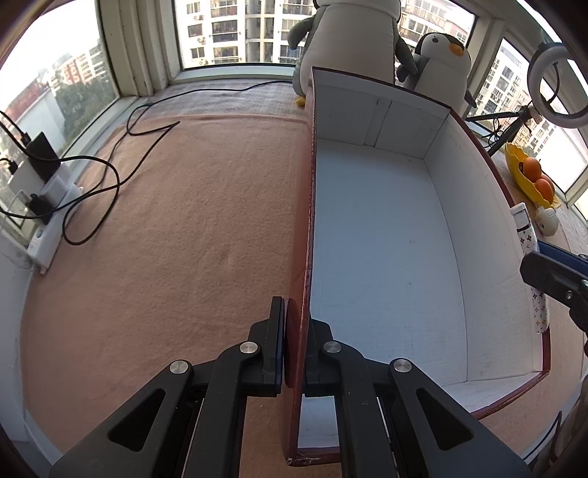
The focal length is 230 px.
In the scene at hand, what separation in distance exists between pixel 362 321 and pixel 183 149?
0.952 feet

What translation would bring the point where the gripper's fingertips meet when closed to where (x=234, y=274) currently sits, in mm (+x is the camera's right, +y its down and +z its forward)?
(-46, -9, 55)

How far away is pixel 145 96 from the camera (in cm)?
35.3

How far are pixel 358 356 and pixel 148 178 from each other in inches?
11.22

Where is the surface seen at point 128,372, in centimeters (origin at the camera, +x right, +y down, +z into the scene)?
(-13.8, 10.9, 13.4)

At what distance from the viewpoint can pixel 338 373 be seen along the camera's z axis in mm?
68

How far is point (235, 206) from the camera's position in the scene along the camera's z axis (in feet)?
0.715

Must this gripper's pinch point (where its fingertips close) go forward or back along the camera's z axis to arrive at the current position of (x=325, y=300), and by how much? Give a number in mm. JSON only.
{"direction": "forward", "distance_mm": 48}

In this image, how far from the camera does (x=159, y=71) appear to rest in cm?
32.7

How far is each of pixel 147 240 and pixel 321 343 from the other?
196mm

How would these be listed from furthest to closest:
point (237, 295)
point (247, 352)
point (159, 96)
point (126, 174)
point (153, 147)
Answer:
point (159, 96) → point (153, 147) → point (126, 174) → point (237, 295) → point (247, 352)

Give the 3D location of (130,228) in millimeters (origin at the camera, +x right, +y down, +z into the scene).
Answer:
(-170, -17, 199)

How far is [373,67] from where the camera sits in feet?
0.838

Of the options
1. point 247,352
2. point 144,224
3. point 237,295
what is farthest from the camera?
point 144,224

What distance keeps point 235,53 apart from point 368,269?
517 millimetres

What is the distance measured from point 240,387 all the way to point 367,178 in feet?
0.817

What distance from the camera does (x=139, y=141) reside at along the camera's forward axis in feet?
0.890

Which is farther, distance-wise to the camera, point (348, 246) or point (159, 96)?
point (159, 96)

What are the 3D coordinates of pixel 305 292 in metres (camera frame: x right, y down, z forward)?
(0.006, 0.017, 0.081)

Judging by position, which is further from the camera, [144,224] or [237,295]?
[144,224]

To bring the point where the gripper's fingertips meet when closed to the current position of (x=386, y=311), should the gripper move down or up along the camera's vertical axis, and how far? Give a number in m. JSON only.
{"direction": "down", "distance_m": 0.023}

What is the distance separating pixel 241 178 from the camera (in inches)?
9.33

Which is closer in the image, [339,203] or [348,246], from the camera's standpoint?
[348,246]

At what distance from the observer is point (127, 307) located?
161mm

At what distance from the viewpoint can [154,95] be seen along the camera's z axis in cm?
35.7

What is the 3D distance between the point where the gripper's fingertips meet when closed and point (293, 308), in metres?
0.042

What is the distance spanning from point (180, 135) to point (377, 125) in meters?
0.276
